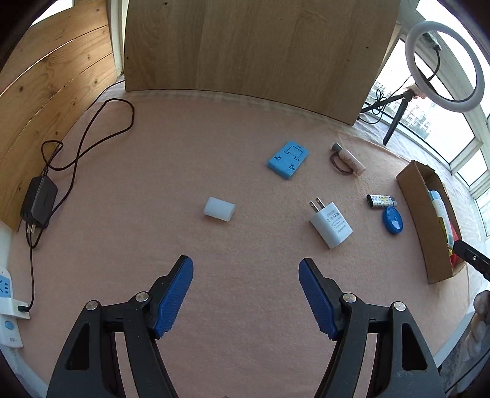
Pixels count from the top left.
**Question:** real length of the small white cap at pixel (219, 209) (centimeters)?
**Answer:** About 3.2 cm

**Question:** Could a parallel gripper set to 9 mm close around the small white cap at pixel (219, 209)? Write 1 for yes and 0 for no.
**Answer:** 0

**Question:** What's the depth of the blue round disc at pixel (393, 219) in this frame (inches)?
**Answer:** About 9.5 in

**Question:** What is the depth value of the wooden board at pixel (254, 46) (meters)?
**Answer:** About 0.256 m

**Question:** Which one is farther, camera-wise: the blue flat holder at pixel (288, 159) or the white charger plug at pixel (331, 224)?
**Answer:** The blue flat holder

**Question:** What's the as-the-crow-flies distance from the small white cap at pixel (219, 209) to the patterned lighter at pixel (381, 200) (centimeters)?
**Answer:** About 26.6 cm

